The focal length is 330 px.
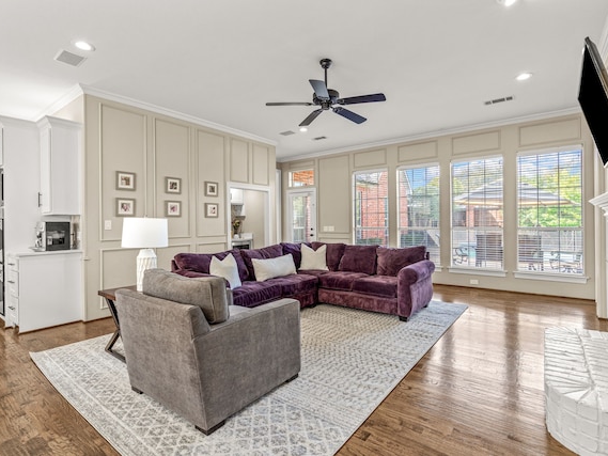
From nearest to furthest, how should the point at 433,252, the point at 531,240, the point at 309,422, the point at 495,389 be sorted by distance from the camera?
the point at 309,422
the point at 495,389
the point at 531,240
the point at 433,252

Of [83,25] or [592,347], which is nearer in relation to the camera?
[592,347]

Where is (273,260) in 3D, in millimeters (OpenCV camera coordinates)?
(-425, 445, 4645)

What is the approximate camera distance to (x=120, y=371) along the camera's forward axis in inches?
107

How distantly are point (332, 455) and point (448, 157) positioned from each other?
18.0ft

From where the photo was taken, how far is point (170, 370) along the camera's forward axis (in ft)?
6.37

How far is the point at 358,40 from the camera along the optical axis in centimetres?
303

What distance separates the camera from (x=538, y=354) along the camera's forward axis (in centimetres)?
291

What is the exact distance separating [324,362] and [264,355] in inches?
31.8

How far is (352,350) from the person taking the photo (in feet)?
9.97

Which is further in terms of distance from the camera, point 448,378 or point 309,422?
point 448,378

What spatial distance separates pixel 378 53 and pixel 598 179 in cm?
307

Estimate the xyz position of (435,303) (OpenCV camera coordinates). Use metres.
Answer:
(1.86, 1.07, 4.70)

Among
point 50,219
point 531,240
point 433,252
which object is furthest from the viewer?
point 433,252

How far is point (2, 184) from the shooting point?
408 centimetres

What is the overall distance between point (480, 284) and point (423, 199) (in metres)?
1.81

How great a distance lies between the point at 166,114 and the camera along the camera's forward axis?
4.91m

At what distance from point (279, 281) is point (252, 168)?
2.78m

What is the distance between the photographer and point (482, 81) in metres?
3.93

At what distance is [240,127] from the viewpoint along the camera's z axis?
5.80 metres

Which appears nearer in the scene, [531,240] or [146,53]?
[146,53]

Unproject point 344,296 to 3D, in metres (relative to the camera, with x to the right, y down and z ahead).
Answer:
(0.54, 0.91, 4.44)

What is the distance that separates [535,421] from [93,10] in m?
4.23
